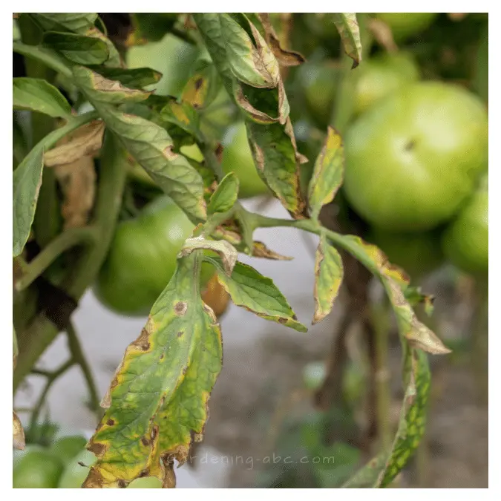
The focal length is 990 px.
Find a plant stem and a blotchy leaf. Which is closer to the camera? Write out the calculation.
Plant stem: at (82, 365), depth ≈ 51.5 cm
Blotchy leaf: at (159, 389), depth ≈ 33.8 cm
Comparison: 33.8 < 51.5
Answer: blotchy leaf
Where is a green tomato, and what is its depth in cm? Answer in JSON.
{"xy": [416, 156], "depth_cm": 51.6}
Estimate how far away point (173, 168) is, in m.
0.361
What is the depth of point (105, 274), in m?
0.480
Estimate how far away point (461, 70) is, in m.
0.632
